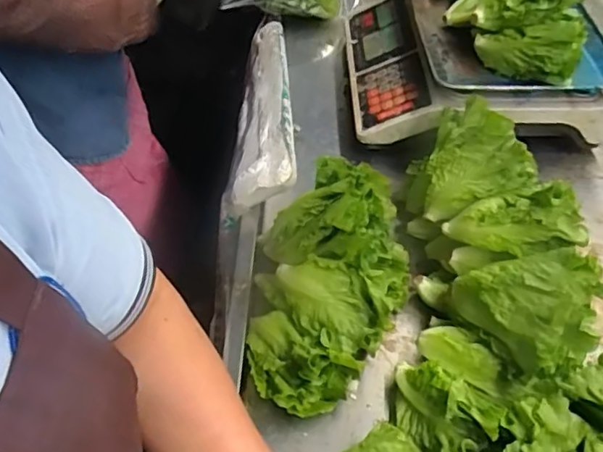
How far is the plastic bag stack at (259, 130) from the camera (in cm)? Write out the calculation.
Edges: (276, 21), (239, 216)
Physical span ≈ 27.0 cm
Apparent span = √((276 - 239)² + (216 - 21)²) = 198 px
Focal length ≈ 570 px
Distance = focal length × physical span / apparent span = 570 × 27.0 / 198 = 77.7 cm
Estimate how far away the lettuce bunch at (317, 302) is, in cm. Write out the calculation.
Edges: (387, 178), (256, 392)
Physical span ≈ 24.4 cm
Apparent span = √((387 - 256)² + (392 - 178)²) = 251 px
Distance = focal length × physical span / apparent span = 570 × 24.4 / 251 = 55.4 cm
